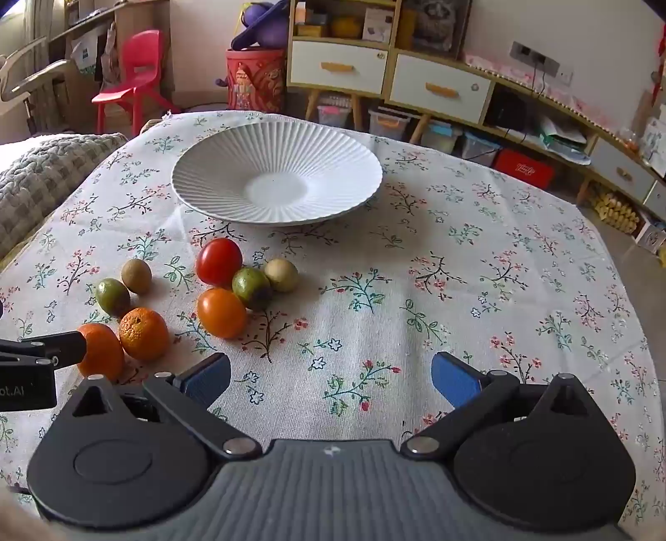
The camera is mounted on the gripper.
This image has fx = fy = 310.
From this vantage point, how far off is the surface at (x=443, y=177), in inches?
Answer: 15.6
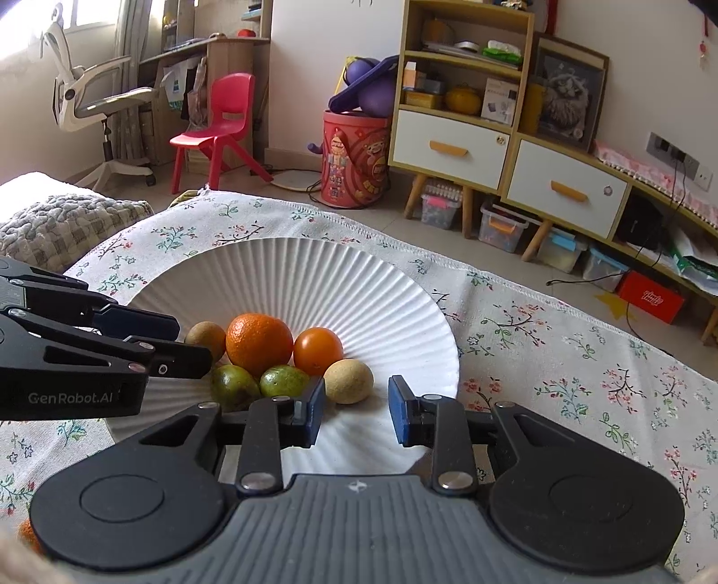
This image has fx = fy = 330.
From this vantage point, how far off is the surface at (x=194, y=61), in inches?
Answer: 45.3
